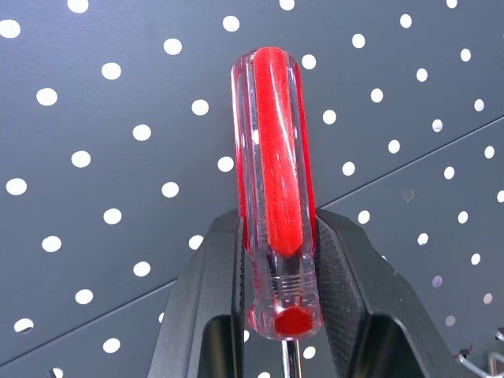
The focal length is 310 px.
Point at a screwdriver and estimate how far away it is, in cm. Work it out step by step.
Location: (276, 193)
Edges: (240, 215), (314, 209)
Size in pixels = √((314 - 240)² + (215 - 209)²) = 74 px
Actual size ≈ 2.2 cm
Distance = focal length × actual size / size in pixels = 310 × 2.2 / 74 = 9.2 cm
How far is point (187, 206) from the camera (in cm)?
13.0
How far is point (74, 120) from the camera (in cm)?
11.8
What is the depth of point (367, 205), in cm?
14.8
